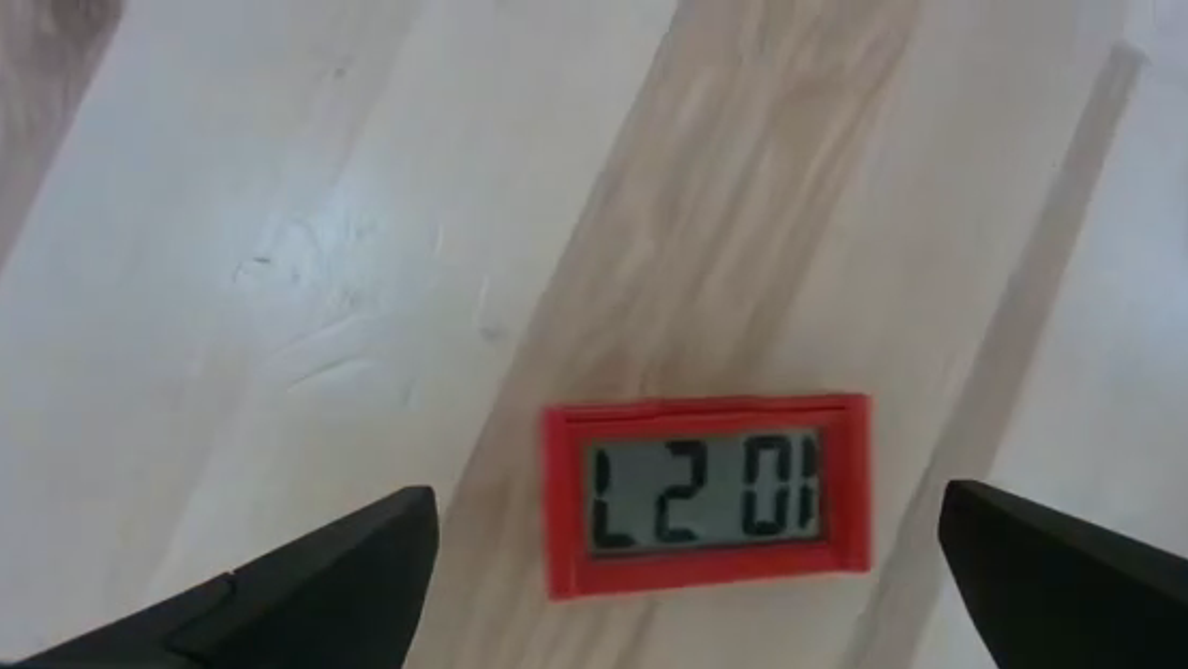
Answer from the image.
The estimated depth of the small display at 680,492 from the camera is 13.2 centimetres.
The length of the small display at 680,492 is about 4.6 centimetres.
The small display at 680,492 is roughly 2.1 centimetres across.
